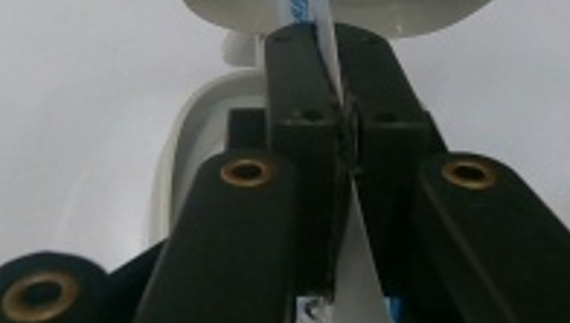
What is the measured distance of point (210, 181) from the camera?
78 millimetres

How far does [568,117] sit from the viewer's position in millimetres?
303

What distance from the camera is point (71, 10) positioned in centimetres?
25.4

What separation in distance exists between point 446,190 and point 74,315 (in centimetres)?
4.4

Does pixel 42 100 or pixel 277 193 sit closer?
pixel 277 193

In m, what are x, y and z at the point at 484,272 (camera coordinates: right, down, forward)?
(0.020, 0.011, 0.064)

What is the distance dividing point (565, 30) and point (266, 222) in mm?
292

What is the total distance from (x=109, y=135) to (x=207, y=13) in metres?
0.117

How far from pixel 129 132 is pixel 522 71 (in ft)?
0.613

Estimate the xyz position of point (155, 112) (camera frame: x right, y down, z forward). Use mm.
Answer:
(-52, -20, 255)

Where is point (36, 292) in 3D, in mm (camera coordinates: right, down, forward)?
(-25, 13, 64)

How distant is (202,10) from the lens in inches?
5.69

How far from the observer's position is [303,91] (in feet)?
0.313

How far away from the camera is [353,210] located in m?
0.089

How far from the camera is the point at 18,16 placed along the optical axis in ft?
0.816

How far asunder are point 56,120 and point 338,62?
0.551 feet

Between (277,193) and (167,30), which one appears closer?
(277,193)

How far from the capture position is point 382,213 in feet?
0.295

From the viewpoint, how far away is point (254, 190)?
0.077m

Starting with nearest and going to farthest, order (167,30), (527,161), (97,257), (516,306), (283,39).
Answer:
(516,306) → (283,39) → (97,257) → (167,30) → (527,161)

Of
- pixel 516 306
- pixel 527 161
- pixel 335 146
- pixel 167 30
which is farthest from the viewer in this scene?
pixel 527 161

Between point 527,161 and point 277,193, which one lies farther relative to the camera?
point 527,161
